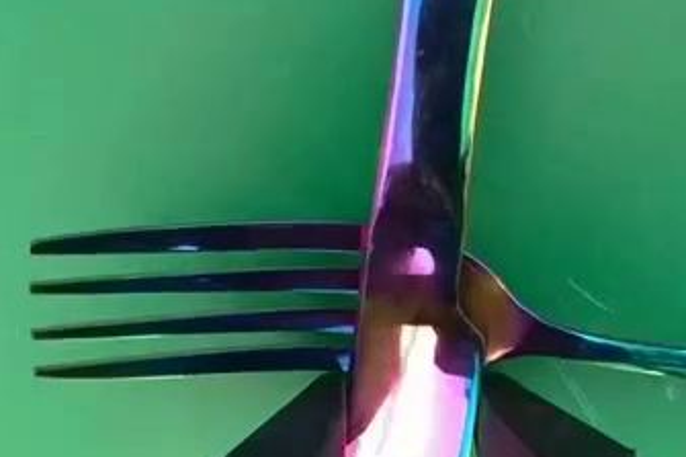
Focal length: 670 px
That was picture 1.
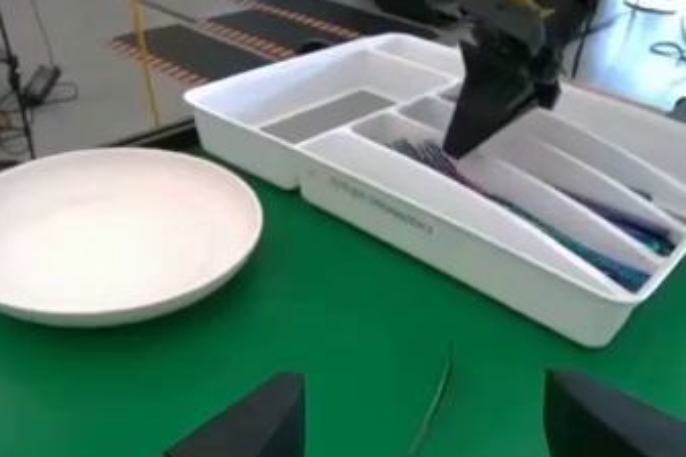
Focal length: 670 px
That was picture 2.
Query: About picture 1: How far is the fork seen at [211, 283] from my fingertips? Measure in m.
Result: 0.040 m
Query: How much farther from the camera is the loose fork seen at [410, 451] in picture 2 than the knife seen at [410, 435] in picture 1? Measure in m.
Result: 0.222 m
